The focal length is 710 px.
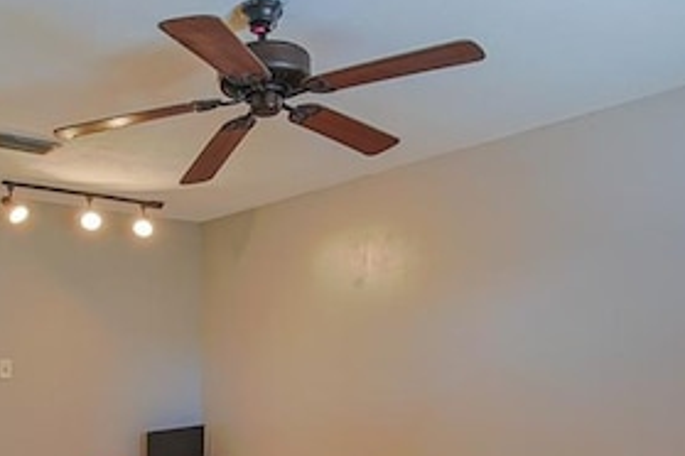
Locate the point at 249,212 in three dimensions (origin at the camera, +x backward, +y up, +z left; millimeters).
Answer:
(-5132, 96, 694)

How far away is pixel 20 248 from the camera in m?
4.43

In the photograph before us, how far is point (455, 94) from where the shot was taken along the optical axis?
3.11 metres

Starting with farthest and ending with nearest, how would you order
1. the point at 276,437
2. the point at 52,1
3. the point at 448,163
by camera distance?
the point at 276,437
the point at 448,163
the point at 52,1

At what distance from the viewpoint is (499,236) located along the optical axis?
373 cm

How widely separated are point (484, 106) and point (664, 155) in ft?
2.44

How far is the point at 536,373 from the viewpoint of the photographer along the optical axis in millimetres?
3493

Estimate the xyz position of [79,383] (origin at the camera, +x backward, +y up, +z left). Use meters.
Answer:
(-4.59, -1.07, 1.82)

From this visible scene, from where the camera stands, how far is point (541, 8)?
8.04 feet

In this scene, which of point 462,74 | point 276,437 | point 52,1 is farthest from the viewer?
point 276,437

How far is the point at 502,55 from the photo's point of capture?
9.10ft

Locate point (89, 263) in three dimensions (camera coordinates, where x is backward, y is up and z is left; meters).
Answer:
(-4.78, -0.25, 1.78)

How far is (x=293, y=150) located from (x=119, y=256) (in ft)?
6.30

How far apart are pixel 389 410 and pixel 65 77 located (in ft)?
8.26

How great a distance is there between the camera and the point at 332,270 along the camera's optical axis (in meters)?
4.50

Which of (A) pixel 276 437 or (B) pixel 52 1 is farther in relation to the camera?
(A) pixel 276 437

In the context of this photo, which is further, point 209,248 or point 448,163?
point 209,248

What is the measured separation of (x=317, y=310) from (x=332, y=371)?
0.41m

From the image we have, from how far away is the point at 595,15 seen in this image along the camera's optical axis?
2.54 metres

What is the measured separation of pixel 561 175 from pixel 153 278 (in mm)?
2943

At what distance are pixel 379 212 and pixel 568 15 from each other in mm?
1920

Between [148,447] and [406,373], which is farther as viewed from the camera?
[148,447]

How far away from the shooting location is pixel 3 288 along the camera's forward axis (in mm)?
4309
